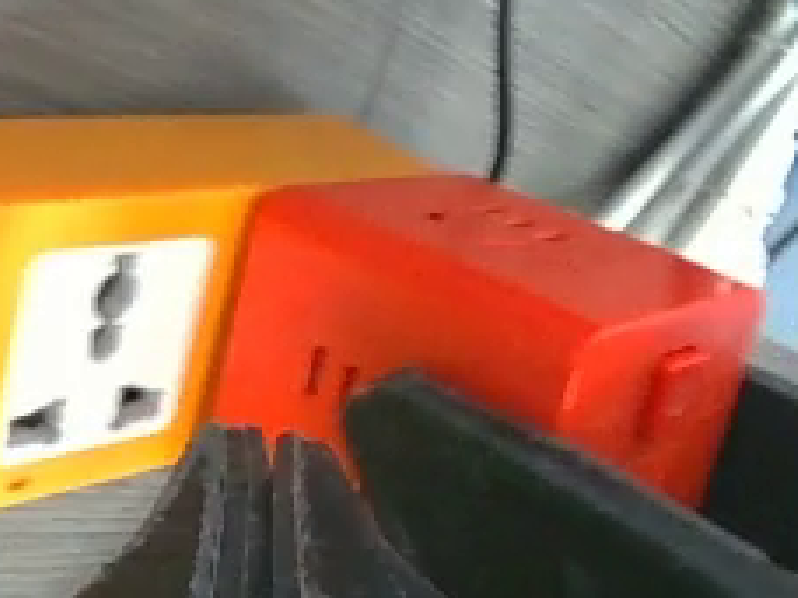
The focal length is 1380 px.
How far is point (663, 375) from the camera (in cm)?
19.4
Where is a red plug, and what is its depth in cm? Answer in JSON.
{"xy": [551, 319], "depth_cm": 17.8}
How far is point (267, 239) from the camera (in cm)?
20.6
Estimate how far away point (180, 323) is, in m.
0.210
